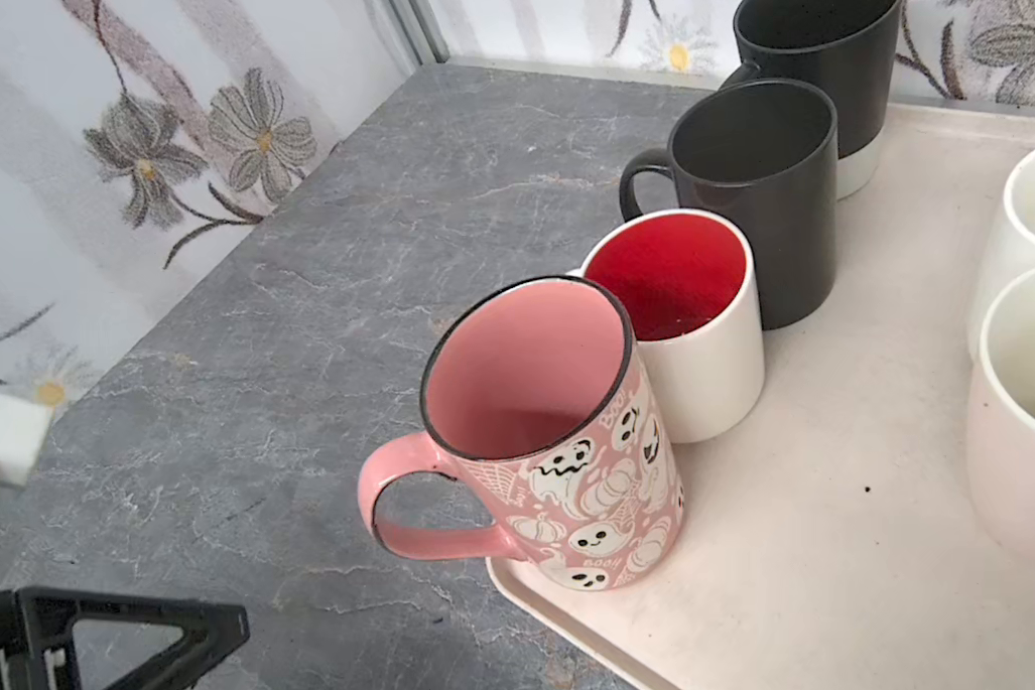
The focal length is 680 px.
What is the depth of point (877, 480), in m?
0.321
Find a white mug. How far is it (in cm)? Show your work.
Pixel: (674, 269)
Edges: (637, 218), (749, 410)
Span in pixels = sqrt((749 - 637)^2 + (410 - 218)^2) = 222 px
Physical span: about 10.7 cm
Distance from the camera = focal length * physical span / span in pixels = 680 * 10.7 / 222 = 32.8 cm
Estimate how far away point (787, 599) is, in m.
0.303
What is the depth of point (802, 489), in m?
0.329
